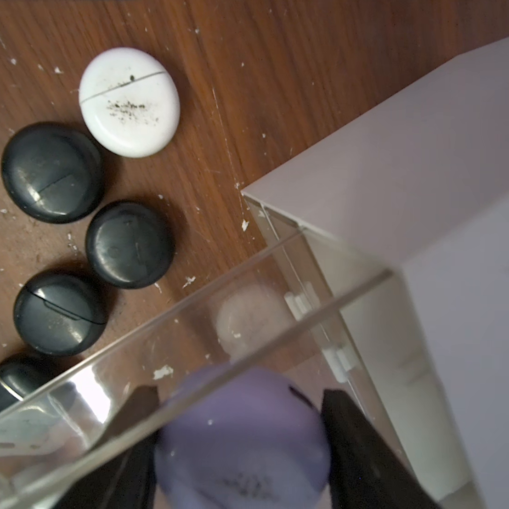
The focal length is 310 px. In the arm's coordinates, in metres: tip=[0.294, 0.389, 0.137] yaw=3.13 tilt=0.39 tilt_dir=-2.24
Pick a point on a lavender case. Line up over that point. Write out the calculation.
Lavender case: at (245, 440)
Where the gripper would land: (232, 410)
Gap right in the picture ≈ -0.001 m
Gap up in the picture ≈ 0.006 m (measured parallel to the ground, though from here the point appears below the landing spot)
Picture right, in the arm's axes = (cos(yaw), sin(yaw)) = (cos(3.13), sin(3.13)) = (-1.000, 0.012)
Picture up, in the arm's axes = (-sin(yaw), cos(yaw)) = (-0.012, -1.000)
Move = gap right × picture right + gap up × picture up = -0.001 × (-1.000, 0.012) + 0.006 × (-0.012, -1.000) = (0.001, -0.006) m
Target = tip + move = (0.294, 0.389) + (0.001, -0.006) = (0.295, 0.383) m
Distance to move = √(0.001² + (-0.006)²) = 0.006 m
Already lined up (within 0.02 m)? 0.006 < 0.02, so yes
